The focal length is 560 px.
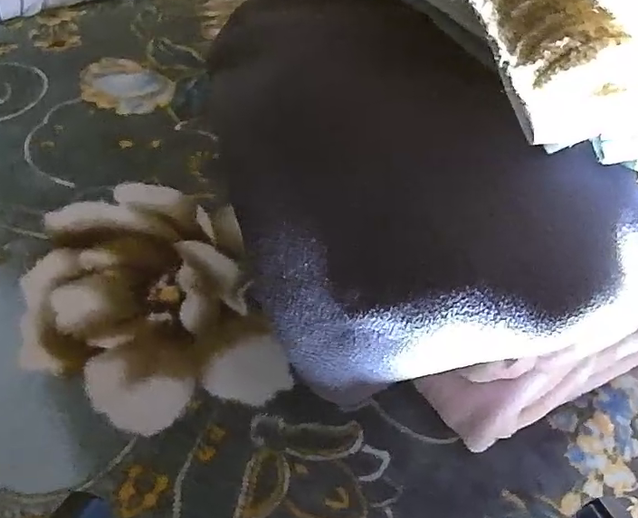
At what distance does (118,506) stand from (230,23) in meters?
0.24

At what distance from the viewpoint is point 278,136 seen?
0.683ft

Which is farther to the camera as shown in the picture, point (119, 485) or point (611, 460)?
point (611, 460)

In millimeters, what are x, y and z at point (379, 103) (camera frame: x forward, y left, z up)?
(210, -23, 61)

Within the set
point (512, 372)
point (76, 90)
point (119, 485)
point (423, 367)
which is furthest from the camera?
point (76, 90)

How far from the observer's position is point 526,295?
0.18m

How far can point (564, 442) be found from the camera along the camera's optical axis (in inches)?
11.69

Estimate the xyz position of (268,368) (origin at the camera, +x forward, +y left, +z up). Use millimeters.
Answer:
(277, 26, -55)

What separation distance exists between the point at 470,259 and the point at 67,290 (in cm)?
20.8

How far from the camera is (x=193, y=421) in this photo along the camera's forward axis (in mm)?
250

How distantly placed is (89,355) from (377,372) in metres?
0.15

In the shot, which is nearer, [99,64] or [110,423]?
[110,423]

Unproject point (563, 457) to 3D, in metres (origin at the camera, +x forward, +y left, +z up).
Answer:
(0.289, -0.144, -0.113)

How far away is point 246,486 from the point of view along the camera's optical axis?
23.7 centimetres

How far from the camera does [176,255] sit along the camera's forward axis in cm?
30.9

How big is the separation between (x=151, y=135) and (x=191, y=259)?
0.11 meters

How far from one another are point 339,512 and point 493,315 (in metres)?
0.12

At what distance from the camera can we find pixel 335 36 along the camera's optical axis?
9.23 inches

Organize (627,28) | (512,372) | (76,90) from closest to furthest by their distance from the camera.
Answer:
1. (627,28)
2. (512,372)
3. (76,90)

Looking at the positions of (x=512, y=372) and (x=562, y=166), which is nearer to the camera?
(x=562, y=166)

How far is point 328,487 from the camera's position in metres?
0.25

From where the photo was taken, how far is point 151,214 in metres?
0.33

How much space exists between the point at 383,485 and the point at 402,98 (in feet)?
0.58
